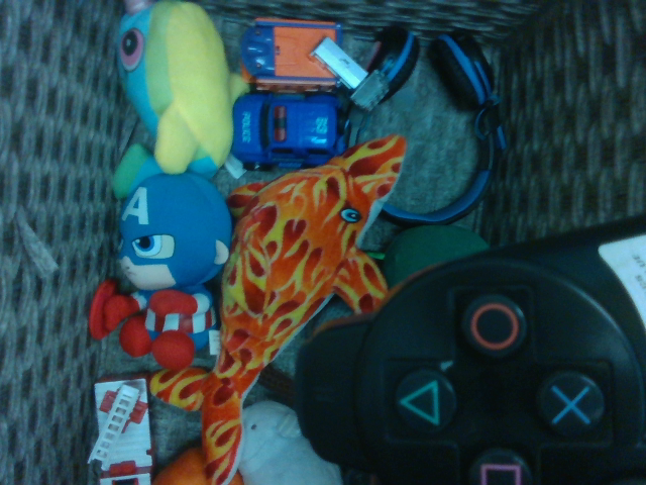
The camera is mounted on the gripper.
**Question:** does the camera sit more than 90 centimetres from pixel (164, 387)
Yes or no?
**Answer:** No.

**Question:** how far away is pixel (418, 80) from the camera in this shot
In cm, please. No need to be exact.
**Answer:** 40

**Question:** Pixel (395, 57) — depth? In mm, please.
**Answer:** 372

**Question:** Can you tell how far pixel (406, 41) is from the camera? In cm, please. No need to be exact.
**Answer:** 37

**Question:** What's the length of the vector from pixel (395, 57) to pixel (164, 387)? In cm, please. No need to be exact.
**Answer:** 25

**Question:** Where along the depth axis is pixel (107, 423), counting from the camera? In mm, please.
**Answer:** 384

